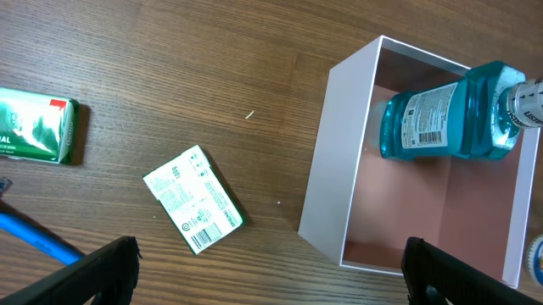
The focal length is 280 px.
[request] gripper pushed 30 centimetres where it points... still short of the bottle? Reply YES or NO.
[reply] NO
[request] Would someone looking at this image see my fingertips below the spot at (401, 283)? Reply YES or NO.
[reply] NO
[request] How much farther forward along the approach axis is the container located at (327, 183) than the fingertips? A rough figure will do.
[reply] About 15 centimetres
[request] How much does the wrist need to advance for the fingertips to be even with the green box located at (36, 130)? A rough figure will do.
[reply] About 13 centimetres
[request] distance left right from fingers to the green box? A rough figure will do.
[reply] Left by 19 centimetres
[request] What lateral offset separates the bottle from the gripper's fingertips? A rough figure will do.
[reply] Right by 15 centimetres
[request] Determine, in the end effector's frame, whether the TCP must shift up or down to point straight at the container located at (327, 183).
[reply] Down
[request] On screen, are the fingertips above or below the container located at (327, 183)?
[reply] Below
